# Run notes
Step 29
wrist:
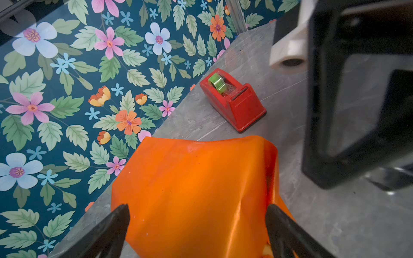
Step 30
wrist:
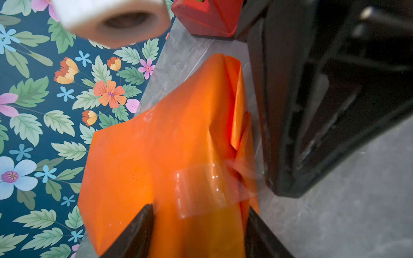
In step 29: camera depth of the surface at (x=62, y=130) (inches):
15.1
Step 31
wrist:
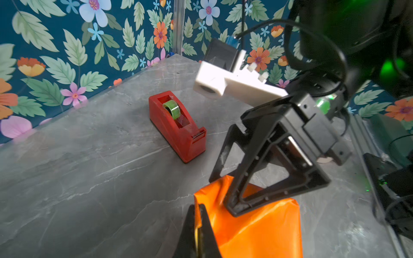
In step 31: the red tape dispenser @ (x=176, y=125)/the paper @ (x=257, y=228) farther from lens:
red tape dispenser
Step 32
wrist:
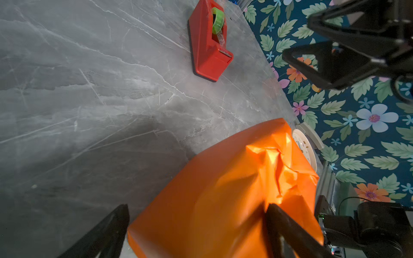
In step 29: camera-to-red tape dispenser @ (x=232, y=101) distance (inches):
9.3
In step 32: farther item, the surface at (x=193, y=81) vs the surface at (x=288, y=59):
surface at (x=193, y=81)
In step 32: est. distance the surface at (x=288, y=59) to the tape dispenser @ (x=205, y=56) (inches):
5.5
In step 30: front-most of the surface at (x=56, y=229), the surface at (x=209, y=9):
surface at (x=209, y=9)
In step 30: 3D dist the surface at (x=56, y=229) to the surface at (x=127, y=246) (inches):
19.9
